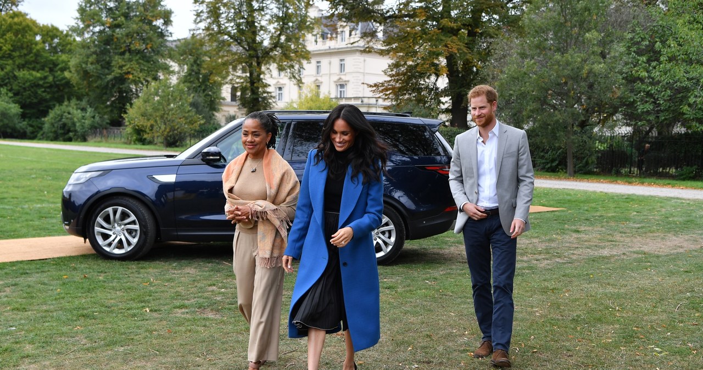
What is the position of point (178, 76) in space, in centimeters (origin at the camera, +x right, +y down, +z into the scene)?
(-1775, -1115, 7144)

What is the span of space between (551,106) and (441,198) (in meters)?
19.4

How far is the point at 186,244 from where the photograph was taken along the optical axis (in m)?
10.1

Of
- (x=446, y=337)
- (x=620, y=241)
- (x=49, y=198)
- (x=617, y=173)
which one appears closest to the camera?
(x=446, y=337)

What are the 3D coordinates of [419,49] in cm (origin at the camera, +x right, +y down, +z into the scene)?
(315, -624, 3206)

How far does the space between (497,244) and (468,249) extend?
0.84ft

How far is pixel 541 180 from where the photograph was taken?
1007 inches

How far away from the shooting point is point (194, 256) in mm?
9164

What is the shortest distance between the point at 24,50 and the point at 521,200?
77.3 meters

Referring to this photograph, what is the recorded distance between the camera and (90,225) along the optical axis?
27.9 feet

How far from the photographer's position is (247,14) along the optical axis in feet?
139

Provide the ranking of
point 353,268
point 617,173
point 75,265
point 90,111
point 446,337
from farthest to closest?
point 90,111
point 617,173
point 75,265
point 446,337
point 353,268

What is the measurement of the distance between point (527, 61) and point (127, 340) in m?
22.9

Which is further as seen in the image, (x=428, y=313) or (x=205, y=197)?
(x=205, y=197)

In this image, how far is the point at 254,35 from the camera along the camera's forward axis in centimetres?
4262

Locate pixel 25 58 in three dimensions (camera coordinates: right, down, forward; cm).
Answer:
(-3391, -1317, 7231)

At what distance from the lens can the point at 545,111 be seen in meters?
26.3

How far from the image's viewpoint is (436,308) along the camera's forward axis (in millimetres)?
6445

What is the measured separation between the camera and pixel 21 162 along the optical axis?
2739 centimetres

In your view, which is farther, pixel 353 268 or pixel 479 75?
pixel 479 75

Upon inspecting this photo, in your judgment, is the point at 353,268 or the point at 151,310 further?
the point at 151,310

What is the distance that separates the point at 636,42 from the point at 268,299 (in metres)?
27.6

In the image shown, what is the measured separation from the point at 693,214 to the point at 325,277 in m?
12.8
